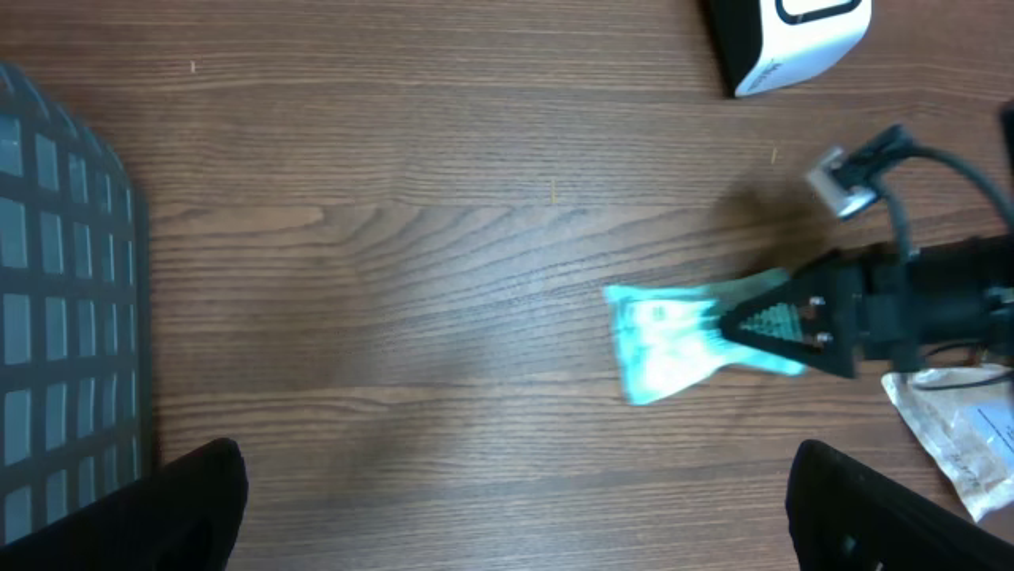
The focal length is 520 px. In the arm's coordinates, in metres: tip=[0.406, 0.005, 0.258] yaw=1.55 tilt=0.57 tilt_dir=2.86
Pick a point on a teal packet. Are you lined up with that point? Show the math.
Teal packet: pixel (674, 349)
Where the gripper would land: (446, 372)
Gap right in the picture ≈ 0.167 m
Gap up in the picture ≈ 0.015 m
Picture right, in the arm's axes = (cos(yaw), sin(yaw)) = (cos(1.55), sin(1.55)) = (0.021, 1.000)
Picture up, in the arm's axes = (-sin(yaw), cos(yaw)) = (-1.000, 0.021)
Move = gap right * picture right + gap up * picture up = 0.167 * (0.021, 1.000) + 0.015 * (-1.000, 0.021) = (-0.011, 0.167) m
Goal = tip + move = (0.406, 0.005) + (-0.011, 0.167) = (0.395, 0.172) m
Length of the move = sqrt((-0.011)^2 + 0.167^2) = 0.167 m
Lined up (within 0.02 m)? 0.167 >= 0.02, so no
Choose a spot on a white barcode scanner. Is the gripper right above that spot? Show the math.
White barcode scanner: pixel (783, 38)
Where the gripper would land: (446, 372)
Gap right in the picture ≈ 0.220 m
Gap up in the picture ≈ 0.227 m
Picture right, in the arm's axes = (cos(yaw), sin(yaw)) = (cos(1.55), sin(1.55)) = (0.021, 1.000)
Picture up, in the arm's axes = (-sin(yaw), cos(yaw)) = (-1.000, 0.021)
Move = gap right * picture right + gap up * picture up = 0.220 * (0.021, 1.000) + 0.227 * (-1.000, 0.021) = (-0.222, 0.225) m
Goal = tip + move = (0.406, 0.005) + (-0.222, 0.225) = (0.184, 0.230) m
Length of the move = sqrt((-0.222)^2 + 0.225^2) = 0.316 m
Lined up (within 0.02 m)? 0.316 >= 0.02, so no
